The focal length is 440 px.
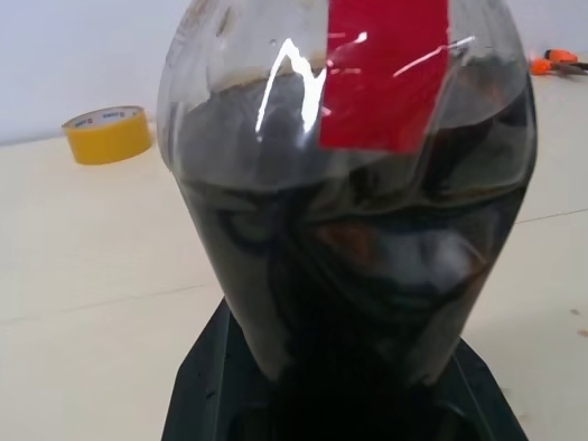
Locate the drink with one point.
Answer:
(369,282)

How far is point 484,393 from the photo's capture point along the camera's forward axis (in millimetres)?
66

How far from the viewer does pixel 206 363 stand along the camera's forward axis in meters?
0.066

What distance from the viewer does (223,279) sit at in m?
0.063

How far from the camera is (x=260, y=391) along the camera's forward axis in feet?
0.203

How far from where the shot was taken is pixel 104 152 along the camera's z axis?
1.505 ft

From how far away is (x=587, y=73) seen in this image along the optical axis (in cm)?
52.5
